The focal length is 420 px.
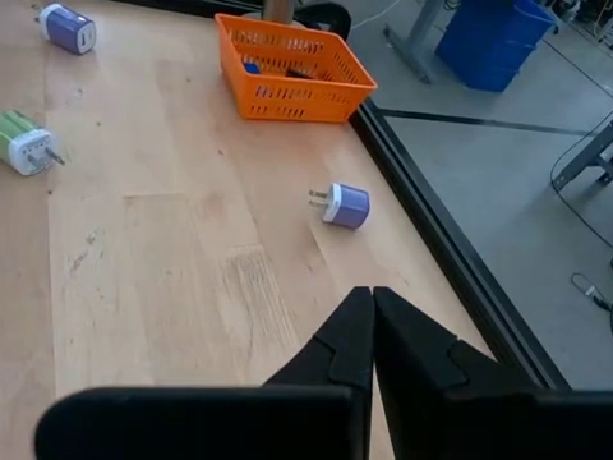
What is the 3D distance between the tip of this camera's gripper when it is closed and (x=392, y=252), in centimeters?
26.9

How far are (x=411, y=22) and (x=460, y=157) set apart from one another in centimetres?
158.2

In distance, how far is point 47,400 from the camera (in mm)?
216

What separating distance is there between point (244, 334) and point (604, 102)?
467.0cm

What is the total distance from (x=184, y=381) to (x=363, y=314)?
190 mm

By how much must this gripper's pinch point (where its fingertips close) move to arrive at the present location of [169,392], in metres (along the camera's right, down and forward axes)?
(-0.028, -0.006, -0.072)

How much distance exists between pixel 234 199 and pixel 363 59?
2546 millimetres

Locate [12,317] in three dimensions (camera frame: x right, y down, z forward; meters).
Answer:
(-0.162, 0.048, 0.237)

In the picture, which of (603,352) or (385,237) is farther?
(603,352)

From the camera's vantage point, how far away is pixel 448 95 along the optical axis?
107.19 inches

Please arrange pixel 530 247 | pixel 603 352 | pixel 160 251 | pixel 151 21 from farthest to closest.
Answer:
pixel 530 247
pixel 603 352
pixel 151 21
pixel 160 251

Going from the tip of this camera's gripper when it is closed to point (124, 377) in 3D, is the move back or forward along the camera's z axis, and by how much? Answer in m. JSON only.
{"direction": "forward", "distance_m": 0.126}

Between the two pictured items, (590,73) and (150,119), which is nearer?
(150,119)

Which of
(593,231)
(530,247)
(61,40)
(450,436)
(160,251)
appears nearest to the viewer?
(450,436)

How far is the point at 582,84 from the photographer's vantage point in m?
3.900

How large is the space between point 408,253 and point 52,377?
0.278 metres

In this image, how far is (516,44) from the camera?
2696 mm

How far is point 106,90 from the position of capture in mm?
387

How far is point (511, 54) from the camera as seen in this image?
9.049 ft

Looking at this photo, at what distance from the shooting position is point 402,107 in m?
2.378

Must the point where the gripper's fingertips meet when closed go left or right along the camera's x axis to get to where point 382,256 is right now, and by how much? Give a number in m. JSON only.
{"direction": "right", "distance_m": 0.050}

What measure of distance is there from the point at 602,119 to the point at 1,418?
4.350m

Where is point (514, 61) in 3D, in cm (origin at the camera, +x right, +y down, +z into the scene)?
(145.2, -117.4, 282.9)

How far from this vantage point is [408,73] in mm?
2738

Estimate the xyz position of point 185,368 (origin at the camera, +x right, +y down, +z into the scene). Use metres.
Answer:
(-0.071, 0.082, 0.248)

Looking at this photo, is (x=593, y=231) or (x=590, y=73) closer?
(x=593, y=231)

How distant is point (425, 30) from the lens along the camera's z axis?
2.751 metres
